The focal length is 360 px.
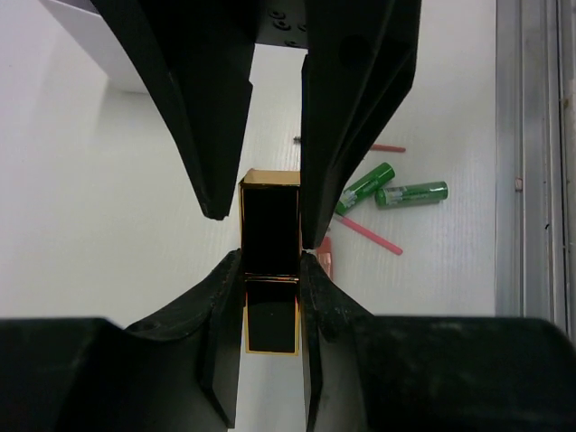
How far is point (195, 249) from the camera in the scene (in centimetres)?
35.4

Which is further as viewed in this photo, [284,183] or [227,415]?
[284,183]

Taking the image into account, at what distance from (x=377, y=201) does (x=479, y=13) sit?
264mm

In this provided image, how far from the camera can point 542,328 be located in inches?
1.34

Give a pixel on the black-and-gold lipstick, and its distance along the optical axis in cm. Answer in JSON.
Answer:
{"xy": [270, 248], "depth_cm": 13.5}

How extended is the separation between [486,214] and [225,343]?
340 millimetres

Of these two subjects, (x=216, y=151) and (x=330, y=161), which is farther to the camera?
(x=216, y=151)

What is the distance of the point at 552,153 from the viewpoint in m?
0.34

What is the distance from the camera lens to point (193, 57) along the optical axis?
0.12 meters

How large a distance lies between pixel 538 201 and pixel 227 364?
0.36 meters

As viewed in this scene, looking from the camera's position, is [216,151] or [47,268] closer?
[216,151]

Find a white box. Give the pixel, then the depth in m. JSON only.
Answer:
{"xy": [89, 26], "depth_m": 0.298}

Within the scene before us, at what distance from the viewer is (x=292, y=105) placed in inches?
15.22

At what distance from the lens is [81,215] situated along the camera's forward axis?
36.6cm

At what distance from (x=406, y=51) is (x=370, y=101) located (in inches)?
0.77

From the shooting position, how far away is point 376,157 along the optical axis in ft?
1.21

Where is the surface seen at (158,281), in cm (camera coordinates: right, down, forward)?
(-12.7, 6.4, 34.8)

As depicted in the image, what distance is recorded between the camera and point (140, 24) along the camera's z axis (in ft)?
0.32

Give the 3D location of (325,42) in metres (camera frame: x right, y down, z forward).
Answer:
(0.009, -0.042, 0.085)
